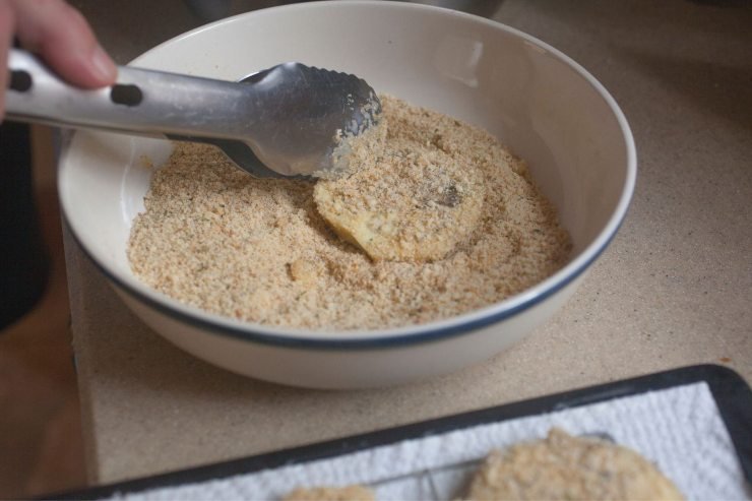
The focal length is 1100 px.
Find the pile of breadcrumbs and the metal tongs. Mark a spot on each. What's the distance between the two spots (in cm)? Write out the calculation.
Pile of breadcrumbs: at (332, 272), depth ~ 45.2 cm
Metal tongs: at (210, 110), depth ~ 43.8 cm
Gap across the image ~ 8.1 cm
Depth gap = 45.2 - 43.8 = 1.4 cm
Total distance = sqrt(gap across the image**2 + depth gap**2) = sqrt(8.1**2 + 1.4**2) = 8.2 cm
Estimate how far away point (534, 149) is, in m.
0.510
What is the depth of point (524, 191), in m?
0.492
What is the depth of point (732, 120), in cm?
57.5
